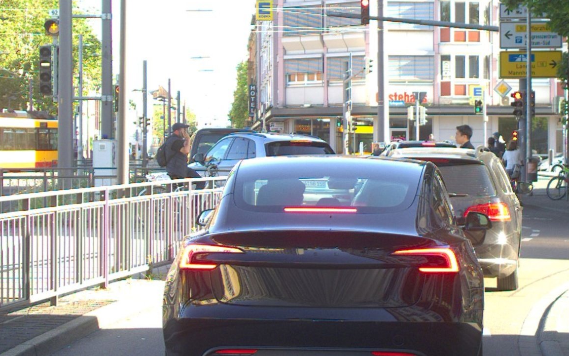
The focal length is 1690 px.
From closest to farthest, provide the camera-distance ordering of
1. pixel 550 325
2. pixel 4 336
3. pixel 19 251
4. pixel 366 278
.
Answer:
pixel 366 278
pixel 4 336
pixel 19 251
pixel 550 325

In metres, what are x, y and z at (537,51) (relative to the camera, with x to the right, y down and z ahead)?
(7.86, -3.90, 52.57)

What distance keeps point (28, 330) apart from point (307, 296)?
4066mm

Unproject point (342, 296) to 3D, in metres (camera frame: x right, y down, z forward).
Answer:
(0.31, 0.62, 8.99)

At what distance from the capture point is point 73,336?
12327mm

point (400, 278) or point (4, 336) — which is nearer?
point (400, 278)

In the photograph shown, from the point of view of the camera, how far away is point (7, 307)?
12.7m

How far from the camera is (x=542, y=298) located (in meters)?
16.5

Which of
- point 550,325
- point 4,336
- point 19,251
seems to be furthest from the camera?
point 550,325

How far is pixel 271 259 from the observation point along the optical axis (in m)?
8.99

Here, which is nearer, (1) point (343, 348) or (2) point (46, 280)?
(1) point (343, 348)

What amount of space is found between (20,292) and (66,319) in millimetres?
498

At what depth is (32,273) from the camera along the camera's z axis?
43.4 ft

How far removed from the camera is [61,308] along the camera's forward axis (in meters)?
14.1

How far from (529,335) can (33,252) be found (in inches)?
157

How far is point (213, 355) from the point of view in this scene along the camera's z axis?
29.8 ft

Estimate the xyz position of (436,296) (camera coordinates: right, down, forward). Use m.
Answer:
(0.81, 0.63, 9.04)

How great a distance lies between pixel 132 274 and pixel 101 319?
2.42 meters

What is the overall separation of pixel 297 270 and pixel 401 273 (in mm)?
560

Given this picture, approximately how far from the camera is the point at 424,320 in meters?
8.99

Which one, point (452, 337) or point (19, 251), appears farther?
point (19, 251)

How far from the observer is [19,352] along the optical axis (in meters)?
11.4

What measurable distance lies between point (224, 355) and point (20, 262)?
4251 millimetres
